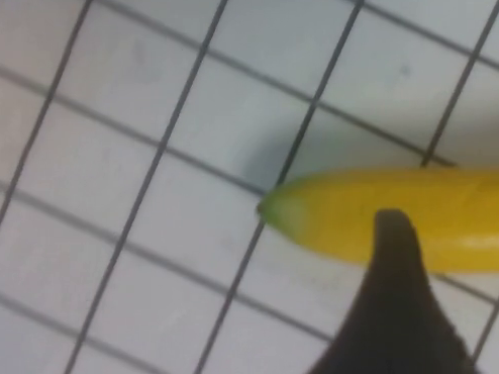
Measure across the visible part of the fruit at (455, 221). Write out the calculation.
Physical size ≈ 3.3 cm
Opposite edges: (447, 169), (464, 271)
Apparent size = √((464 - 447)² + (271 - 169)²) = 103 px
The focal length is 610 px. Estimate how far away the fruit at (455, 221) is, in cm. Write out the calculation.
Distance = focal length × physical size / apparent size = 610 × 3.3 / 103 = 19.5 cm
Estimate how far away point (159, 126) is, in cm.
22.9
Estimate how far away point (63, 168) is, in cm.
23.2
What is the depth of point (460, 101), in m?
0.225
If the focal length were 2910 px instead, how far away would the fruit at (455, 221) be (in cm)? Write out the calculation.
Distance = focal length × physical size / apparent size = 2910 × 3.3 / 103 = 93.2 cm
